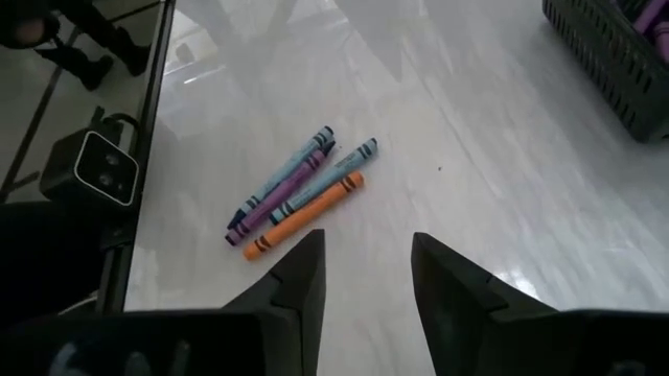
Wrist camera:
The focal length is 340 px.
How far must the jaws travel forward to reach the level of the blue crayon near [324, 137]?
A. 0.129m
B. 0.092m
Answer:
A
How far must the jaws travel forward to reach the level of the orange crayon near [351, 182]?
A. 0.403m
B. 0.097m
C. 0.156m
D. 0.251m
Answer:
B
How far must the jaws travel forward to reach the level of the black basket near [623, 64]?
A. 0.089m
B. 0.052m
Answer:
A
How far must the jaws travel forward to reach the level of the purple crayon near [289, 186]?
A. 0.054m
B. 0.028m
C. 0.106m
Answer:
C
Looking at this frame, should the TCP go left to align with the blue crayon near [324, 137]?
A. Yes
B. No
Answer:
A
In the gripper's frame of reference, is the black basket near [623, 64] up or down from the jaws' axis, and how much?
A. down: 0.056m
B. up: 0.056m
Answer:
B
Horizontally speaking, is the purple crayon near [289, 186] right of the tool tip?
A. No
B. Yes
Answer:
A
